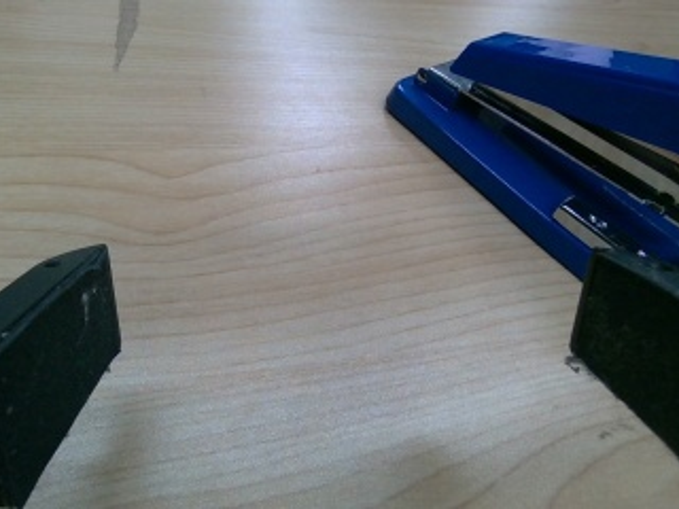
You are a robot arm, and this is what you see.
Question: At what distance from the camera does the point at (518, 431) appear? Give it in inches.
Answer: 5

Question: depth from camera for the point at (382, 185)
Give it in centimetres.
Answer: 17

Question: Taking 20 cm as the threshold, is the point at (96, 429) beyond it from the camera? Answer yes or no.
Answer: no

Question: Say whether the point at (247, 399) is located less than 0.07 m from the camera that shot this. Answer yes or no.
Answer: no

